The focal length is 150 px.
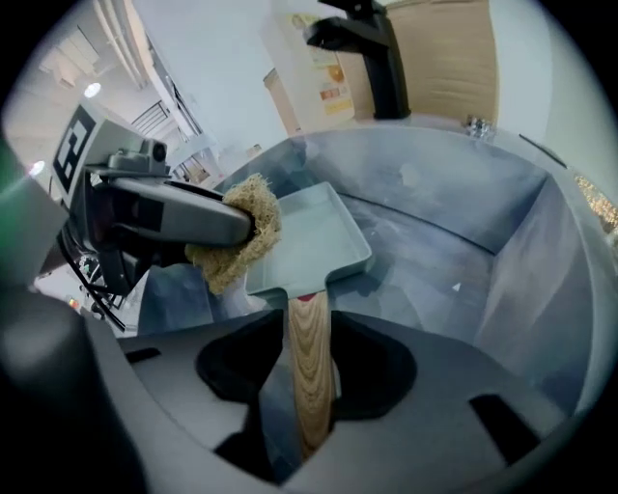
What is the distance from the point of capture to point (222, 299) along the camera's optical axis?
0.729ft

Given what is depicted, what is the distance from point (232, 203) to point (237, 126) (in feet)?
3.35

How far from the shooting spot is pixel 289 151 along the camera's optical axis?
0.981 feet

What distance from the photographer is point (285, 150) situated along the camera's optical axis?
0.962 ft

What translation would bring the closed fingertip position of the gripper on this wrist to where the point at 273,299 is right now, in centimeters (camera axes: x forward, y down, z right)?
(8.8, 2.6, -4.2)

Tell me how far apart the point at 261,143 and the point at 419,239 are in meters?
0.87

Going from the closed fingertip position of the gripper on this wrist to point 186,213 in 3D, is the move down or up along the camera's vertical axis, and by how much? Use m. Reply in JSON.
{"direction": "up", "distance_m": 0.070}

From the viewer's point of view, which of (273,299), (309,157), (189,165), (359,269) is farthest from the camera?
(189,165)

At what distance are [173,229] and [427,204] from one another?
0.27 m

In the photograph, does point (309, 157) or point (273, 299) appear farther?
point (309, 157)

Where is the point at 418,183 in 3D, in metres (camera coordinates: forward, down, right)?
(0.159, -0.079, 0.145)

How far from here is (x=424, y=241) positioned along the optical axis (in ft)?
0.57

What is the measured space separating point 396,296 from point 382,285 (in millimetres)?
21

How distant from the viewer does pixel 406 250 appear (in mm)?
177

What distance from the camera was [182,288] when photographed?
0.603ft

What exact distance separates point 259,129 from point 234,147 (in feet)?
1.69

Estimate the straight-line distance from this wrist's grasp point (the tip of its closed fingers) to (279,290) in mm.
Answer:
82

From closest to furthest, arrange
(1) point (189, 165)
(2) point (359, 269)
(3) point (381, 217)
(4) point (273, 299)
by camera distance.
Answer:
(2) point (359, 269), (4) point (273, 299), (3) point (381, 217), (1) point (189, 165)

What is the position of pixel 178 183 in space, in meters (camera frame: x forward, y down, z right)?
(0.106, -0.057, -0.125)

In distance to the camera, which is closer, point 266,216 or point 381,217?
point 266,216

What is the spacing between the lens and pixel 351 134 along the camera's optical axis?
18.1cm

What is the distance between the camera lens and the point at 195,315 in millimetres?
171

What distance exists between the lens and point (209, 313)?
8.09 inches

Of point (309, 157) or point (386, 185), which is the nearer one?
point (386, 185)

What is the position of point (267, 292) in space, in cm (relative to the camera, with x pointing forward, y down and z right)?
(18.3, 6.6, -5.4)

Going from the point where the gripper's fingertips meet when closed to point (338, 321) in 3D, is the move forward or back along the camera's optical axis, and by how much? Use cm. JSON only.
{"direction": "back", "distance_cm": 2.4}

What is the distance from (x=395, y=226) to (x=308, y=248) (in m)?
0.14
